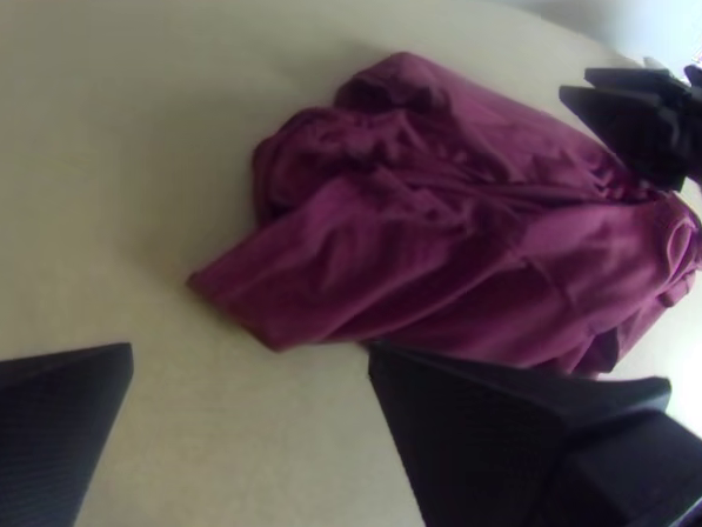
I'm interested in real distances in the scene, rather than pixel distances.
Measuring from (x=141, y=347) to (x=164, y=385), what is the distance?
0.03m

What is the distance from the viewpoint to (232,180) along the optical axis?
257 millimetres

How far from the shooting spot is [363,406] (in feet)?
0.80

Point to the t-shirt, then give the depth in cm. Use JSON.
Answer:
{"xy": [441, 221], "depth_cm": 25.7}

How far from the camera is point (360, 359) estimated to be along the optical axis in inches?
9.83

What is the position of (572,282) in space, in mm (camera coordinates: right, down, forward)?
(175, 16, 283)

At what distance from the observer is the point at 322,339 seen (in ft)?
0.77

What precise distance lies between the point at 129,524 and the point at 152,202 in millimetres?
207

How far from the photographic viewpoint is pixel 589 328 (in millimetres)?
279

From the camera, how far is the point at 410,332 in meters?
0.25

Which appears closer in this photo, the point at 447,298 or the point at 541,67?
the point at 447,298

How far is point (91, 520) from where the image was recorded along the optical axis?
0.559 ft

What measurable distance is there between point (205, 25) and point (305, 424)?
0.32 m

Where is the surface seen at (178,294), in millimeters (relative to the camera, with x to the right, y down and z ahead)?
(-103, 19, 227)

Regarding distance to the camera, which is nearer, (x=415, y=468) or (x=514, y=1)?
(x=415, y=468)

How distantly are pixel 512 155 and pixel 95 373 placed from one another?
1.064ft

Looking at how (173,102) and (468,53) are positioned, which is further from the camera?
(468,53)

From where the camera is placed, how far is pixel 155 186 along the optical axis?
0.789 feet
